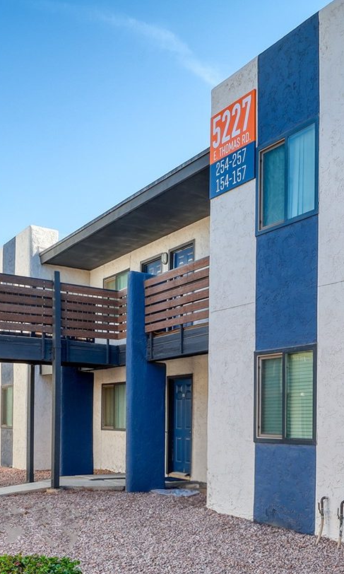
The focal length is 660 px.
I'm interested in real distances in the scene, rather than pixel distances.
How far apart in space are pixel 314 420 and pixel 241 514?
2.04 meters

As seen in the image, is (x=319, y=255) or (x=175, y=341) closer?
(x=319, y=255)

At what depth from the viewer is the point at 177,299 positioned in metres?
11.2

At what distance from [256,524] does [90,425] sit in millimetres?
7175

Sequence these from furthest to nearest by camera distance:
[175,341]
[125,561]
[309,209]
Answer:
[175,341]
[309,209]
[125,561]

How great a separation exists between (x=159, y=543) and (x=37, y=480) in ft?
24.2

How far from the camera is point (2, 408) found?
19165mm

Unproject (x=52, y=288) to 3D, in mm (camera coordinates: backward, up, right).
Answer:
(-12674, -20, -2296)

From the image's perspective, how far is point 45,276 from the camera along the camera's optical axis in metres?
17.5

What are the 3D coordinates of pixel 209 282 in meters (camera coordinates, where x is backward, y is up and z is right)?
(-10.33, 0.07, 0.59)

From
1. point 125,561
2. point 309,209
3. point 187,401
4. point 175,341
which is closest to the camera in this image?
point 125,561

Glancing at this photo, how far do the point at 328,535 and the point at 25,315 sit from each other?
274 inches

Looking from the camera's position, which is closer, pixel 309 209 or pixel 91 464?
pixel 309 209

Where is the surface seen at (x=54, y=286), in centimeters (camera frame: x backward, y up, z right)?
(-1265, 1, -226)

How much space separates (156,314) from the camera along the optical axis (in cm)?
1178

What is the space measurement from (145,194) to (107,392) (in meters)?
6.32

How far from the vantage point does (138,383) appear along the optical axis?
468 inches

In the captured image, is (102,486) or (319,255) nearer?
(319,255)

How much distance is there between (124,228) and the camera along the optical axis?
46.2 feet

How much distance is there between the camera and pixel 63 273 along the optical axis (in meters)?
17.8

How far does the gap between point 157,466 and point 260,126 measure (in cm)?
613

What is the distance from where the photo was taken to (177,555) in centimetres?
714

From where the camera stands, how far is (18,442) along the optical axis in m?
17.6
